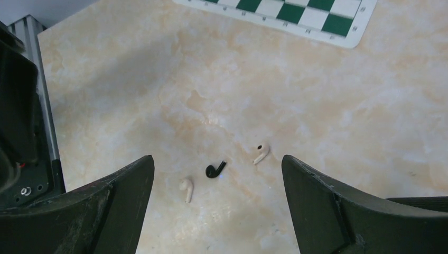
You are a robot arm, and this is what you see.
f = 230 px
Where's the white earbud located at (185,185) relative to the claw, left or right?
Left
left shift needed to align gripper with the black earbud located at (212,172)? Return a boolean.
True
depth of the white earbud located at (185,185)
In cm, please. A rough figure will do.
31cm
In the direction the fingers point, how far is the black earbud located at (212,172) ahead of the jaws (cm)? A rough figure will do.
7cm
